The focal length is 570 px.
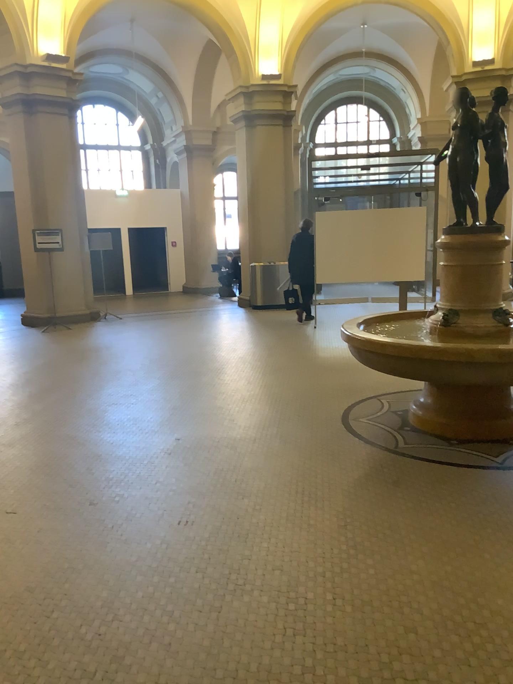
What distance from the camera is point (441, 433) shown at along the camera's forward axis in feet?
13.7

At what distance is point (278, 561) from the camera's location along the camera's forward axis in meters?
2.69

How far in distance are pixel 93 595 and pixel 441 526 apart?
5.75ft

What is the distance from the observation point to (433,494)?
3330mm

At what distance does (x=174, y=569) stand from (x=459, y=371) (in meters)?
2.17

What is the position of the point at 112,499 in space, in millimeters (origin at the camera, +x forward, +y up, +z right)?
(3381, -986, -855)

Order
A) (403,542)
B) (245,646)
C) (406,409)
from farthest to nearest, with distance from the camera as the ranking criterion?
(406,409)
(403,542)
(245,646)

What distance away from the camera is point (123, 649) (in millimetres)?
2141

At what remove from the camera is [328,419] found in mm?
4691

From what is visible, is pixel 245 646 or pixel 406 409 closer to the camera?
pixel 245 646

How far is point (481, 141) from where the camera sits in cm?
438

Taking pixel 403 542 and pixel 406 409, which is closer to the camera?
pixel 403 542

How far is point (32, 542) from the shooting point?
2.92 metres

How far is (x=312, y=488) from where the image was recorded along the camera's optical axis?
3.45 metres

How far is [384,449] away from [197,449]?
1347 millimetres

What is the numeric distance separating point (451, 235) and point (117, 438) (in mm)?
2997

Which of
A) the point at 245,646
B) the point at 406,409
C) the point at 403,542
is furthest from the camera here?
the point at 406,409

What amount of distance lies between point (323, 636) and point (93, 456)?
7.76 ft

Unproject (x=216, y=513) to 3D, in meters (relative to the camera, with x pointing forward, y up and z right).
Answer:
(3.19, -1.00, -0.22)

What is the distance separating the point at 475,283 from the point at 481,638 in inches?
107

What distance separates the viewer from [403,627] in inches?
86.8

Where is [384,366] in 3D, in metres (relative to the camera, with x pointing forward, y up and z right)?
(4.04, -0.23, 0.92)
